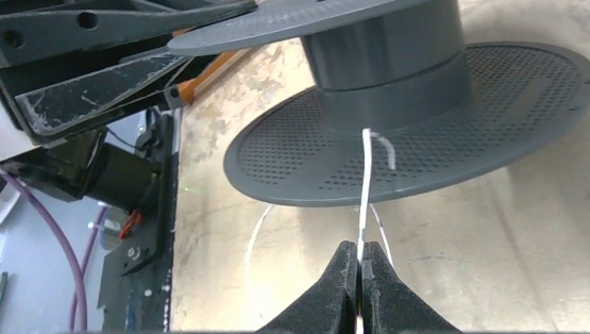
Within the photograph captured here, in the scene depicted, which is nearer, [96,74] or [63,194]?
[96,74]

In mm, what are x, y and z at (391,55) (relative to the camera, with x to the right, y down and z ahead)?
(43, -48, 201)

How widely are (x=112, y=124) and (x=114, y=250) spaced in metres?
0.220

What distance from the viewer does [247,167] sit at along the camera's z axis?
0.753 ft

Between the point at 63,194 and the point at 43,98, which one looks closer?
the point at 43,98

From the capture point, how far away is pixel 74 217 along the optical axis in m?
0.698

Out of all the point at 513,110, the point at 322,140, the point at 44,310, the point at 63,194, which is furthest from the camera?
the point at 44,310

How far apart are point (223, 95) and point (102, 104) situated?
294 mm

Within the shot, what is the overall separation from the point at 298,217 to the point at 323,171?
0.173m

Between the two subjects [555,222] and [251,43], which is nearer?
[251,43]

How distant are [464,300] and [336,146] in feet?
0.370

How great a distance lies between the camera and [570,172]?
22.7 centimetres

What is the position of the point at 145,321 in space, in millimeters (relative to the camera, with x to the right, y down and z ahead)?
(-144, 151, 462)

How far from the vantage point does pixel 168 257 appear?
0.481 m

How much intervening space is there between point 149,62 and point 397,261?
181 mm

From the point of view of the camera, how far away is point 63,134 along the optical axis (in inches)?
10.13

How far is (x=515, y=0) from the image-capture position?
302mm

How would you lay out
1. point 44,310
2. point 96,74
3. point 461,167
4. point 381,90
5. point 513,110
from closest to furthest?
1. point 461,167
2. point 513,110
3. point 381,90
4. point 96,74
5. point 44,310

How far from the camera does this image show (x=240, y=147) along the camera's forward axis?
0.256 m

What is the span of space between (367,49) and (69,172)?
365 millimetres

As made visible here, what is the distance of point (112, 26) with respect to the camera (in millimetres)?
247

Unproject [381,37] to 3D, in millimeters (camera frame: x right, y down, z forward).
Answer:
(37, -55, 199)

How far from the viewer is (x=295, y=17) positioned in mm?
180
